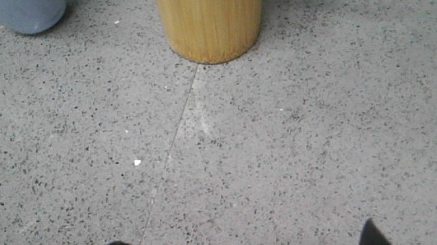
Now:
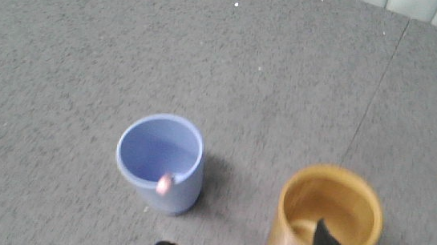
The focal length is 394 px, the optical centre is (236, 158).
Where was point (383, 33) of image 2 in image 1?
out of view
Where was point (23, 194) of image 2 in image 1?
out of view
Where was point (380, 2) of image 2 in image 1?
out of view
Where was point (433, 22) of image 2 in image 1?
out of view
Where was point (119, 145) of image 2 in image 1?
out of view
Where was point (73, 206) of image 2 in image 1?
out of view
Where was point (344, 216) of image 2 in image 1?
out of view
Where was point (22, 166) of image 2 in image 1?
out of view
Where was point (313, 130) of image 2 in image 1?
out of view
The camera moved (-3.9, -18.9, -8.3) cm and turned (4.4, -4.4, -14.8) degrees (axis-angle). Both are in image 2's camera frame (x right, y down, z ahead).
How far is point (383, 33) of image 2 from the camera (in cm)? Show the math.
Match in image 1: out of view, so can't triangulate
Depth ≈ 58.7 cm
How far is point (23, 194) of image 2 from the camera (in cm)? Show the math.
Match in image 1: out of view, so can't triangulate
Depth ≈ 45.2 cm
